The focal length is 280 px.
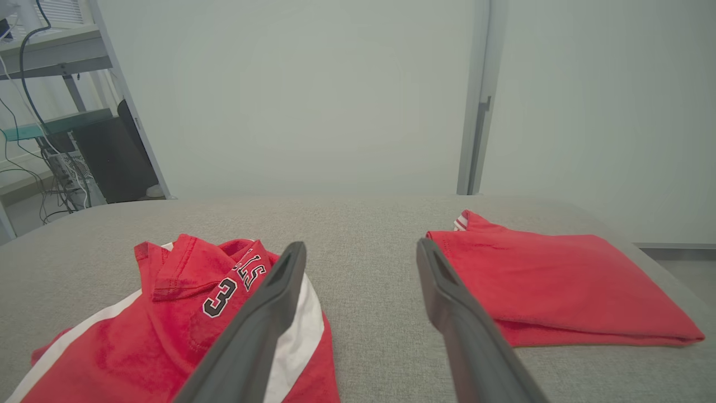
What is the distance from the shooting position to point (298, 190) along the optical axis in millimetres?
866

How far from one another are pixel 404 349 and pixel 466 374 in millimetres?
185

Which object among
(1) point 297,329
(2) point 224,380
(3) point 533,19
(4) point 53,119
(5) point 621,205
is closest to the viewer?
(2) point 224,380

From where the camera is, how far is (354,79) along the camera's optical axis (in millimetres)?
702

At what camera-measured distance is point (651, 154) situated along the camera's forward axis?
683mm

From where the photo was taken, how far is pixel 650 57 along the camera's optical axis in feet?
1.915

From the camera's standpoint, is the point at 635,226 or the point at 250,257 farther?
the point at 635,226

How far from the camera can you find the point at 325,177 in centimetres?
84.7

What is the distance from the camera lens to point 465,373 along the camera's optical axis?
2.50 inches

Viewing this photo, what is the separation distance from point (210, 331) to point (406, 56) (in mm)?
705

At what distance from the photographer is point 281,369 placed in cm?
19.3

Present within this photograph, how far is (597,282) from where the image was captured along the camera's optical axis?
0.826 feet

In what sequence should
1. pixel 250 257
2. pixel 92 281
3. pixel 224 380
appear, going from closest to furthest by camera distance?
pixel 224 380
pixel 250 257
pixel 92 281

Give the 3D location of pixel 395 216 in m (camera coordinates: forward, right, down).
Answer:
(0.432, 0.060, -0.014)

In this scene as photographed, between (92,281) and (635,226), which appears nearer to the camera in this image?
(92,281)

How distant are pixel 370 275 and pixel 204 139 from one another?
78.5 cm

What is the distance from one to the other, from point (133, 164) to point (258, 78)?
1.359m

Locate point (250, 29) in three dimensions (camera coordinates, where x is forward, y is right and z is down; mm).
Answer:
(677, -265, -491)

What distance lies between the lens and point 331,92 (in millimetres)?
725

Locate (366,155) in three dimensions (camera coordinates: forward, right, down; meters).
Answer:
(0.795, 0.029, -0.201)

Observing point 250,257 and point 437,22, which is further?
point 437,22

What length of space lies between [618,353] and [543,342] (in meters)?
0.062

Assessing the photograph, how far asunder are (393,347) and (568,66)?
2.512 feet
